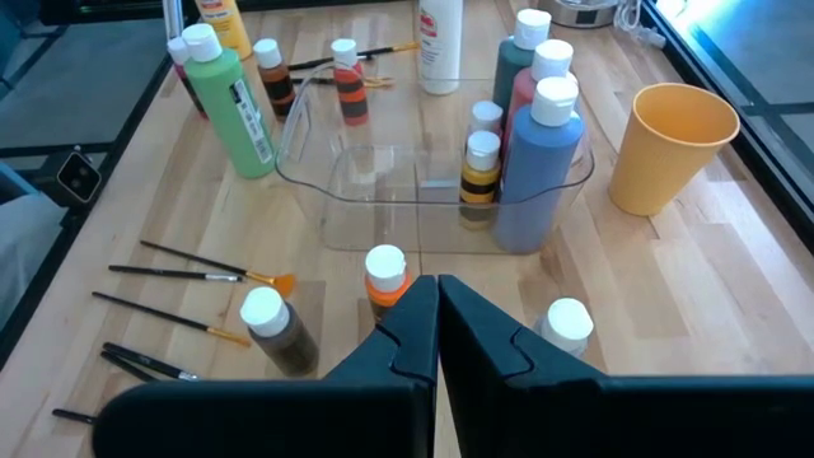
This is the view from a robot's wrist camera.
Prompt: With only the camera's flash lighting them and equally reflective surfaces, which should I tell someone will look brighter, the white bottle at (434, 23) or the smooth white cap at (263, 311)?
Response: the smooth white cap

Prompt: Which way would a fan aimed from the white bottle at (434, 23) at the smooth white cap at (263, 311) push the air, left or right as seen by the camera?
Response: left

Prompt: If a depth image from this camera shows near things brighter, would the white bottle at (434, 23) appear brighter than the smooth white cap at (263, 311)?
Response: no

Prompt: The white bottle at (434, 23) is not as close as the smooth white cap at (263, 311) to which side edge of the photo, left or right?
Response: left

